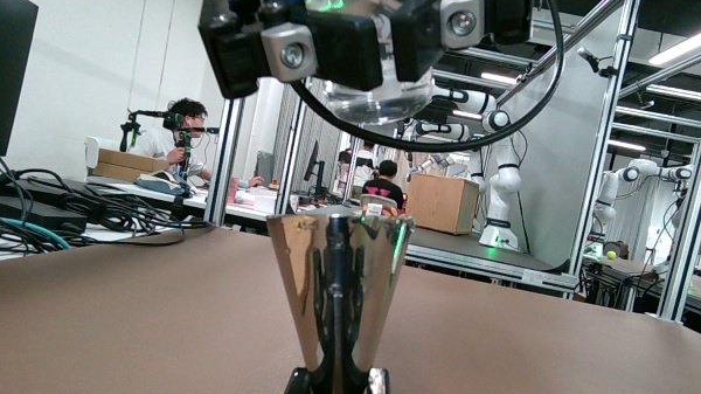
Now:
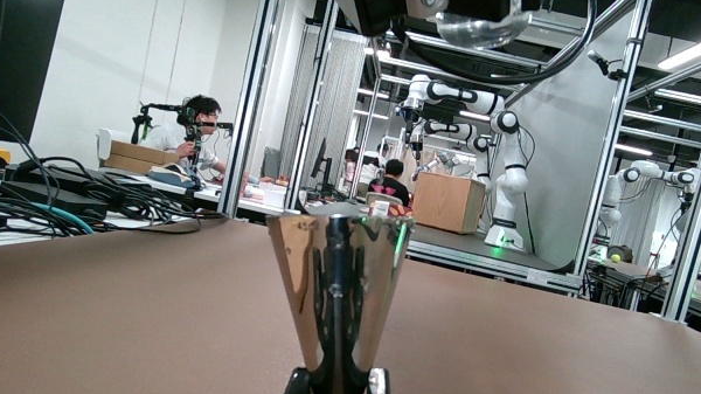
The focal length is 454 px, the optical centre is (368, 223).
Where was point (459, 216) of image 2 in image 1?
[453, 217]
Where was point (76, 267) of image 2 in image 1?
[44, 287]
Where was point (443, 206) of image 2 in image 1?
[437, 207]
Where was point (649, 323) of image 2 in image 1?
[644, 324]
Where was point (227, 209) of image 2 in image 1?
[213, 218]
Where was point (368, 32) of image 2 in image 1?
moved
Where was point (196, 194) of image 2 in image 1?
[186, 202]
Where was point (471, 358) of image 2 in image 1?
[459, 372]
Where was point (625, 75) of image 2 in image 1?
[616, 72]
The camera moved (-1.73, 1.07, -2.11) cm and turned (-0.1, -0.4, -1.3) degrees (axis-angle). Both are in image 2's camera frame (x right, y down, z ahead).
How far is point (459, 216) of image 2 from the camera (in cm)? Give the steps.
Match in image 1: (453, 217)
Lens distortion: small
Without the rotation = (453, 217) rotated by (0.1, 0.4, 1.3) degrees = (456, 218)
Parallax in x = 456 − 459 = -3 px, too small to triangulate
Depth ≈ 266.1 cm
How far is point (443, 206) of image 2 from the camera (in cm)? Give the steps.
Match in image 1: (437, 207)
Lens distortion: small
Without the rotation = (437, 207) rotated by (0.1, 0.4, 1.3) degrees = (441, 208)
Parallax in x = 441 − 443 = -2 px, too small to triangulate
Depth ≈ 272.0 cm
